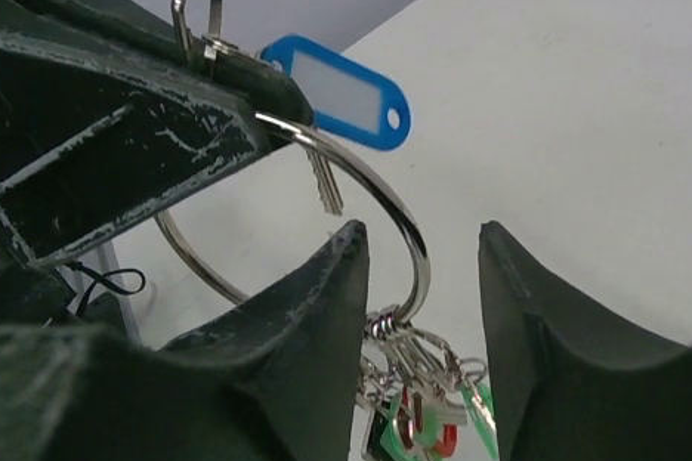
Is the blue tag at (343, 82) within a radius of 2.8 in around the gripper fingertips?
yep
